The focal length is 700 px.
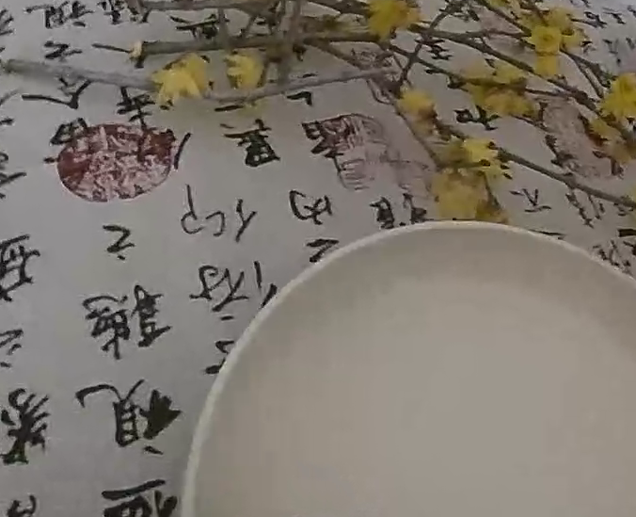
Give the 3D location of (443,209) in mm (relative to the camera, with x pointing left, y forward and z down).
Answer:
(-49, 273, -20)

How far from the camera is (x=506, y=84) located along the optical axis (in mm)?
335

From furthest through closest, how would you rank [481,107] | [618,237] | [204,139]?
[481,107]
[618,237]
[204,139]

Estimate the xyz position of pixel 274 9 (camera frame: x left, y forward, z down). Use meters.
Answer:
(0.015, 0.282, -0.104)

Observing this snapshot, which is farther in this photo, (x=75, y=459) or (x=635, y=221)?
(x=635, y=221)

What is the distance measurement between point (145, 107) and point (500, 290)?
0.151 meters

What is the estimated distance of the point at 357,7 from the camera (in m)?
0.286

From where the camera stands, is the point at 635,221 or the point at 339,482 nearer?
the point at 339,482

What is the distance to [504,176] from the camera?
30.4 cm

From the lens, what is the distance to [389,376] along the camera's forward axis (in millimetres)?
211

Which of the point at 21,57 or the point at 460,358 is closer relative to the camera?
the point at 460,358

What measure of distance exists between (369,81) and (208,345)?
15.8 cm

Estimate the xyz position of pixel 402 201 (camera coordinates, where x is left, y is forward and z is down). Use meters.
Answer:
(-0.033, 0.273, -0.023)

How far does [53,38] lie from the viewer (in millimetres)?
283

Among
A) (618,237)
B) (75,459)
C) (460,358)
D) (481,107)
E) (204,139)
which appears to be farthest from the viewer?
(481,107)

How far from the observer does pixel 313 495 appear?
18.5 cm

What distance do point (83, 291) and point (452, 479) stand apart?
130 millimetres

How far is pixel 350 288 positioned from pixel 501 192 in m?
0.119

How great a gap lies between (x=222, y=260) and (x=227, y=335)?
29mm

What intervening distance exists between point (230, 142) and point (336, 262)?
88 millimetres

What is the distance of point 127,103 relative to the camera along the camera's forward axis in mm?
269

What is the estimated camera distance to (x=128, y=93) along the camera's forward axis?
273 mm

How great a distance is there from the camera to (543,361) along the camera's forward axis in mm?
230
